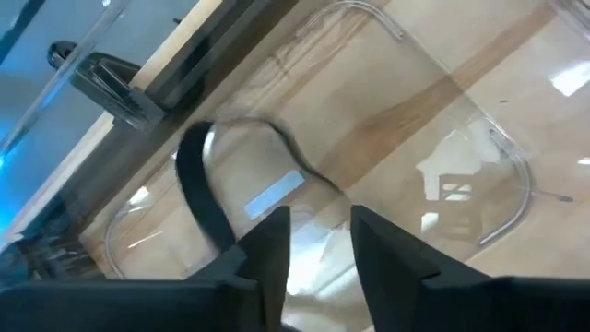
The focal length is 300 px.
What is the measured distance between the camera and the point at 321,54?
0.515 ft

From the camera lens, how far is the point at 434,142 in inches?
5.76

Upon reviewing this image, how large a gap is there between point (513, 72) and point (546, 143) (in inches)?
1.41

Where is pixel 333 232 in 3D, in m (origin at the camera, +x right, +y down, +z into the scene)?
(0.019, 0.034, 0.159)

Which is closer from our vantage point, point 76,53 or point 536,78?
point 536,78

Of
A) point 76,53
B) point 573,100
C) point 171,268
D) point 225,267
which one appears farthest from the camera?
point 171,268

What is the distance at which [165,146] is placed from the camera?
181 millimetres

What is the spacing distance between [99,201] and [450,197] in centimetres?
20.9

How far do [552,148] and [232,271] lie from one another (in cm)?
15.3

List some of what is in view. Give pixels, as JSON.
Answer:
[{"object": "black rubber band", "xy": [199, 175]}]

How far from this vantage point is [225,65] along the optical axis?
0.167 m

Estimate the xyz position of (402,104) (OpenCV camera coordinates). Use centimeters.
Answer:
(5.3, -3.2, 14.9)

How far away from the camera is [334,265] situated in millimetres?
162

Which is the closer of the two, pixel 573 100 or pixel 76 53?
pixel 573 100

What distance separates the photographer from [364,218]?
0.305 ft

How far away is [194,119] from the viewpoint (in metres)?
0.176

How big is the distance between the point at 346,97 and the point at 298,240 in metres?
0.081

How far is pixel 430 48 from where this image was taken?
0.475 ft
